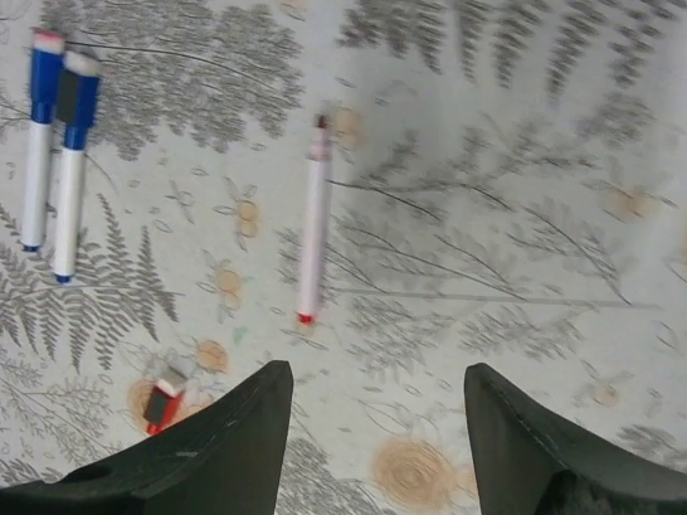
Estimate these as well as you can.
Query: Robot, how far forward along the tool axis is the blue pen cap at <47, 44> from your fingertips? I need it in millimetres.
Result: Close to 151 millimetres.
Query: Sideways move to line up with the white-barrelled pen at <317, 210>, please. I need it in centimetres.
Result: 2.5 centimetres to the left to line up with the white-barrelled pen at <317, 210>.
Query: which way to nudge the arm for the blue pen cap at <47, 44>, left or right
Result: Left, as far as I can tell.
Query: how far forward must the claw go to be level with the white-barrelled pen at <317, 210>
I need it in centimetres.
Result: The white-barrelled pen at <317, 210>: 9.3 centimetres.
